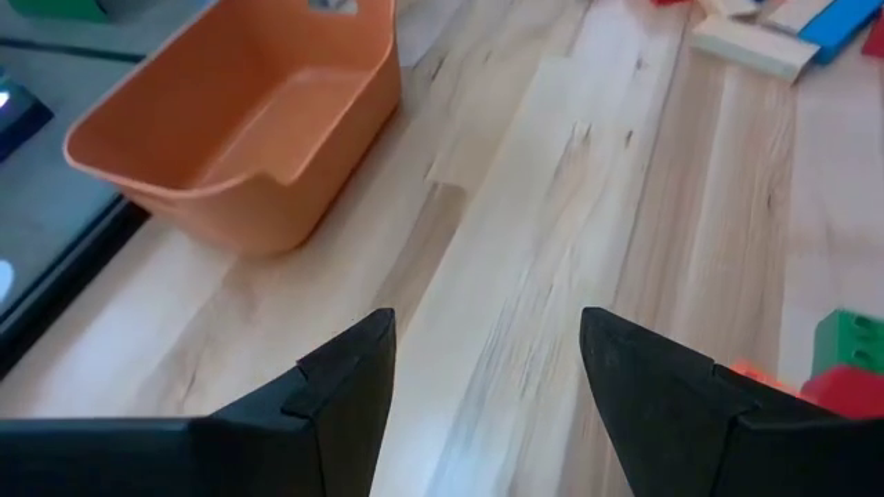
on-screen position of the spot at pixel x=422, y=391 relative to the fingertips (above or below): below
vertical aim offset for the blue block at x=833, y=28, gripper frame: up: 4 in
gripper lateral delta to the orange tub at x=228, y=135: left: 7 in
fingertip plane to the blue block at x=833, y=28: 9 in
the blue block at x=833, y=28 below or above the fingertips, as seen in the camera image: above
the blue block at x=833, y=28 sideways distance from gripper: right: 10 in
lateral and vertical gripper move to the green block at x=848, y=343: right: 6 in; down: 2 in
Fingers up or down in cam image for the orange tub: up
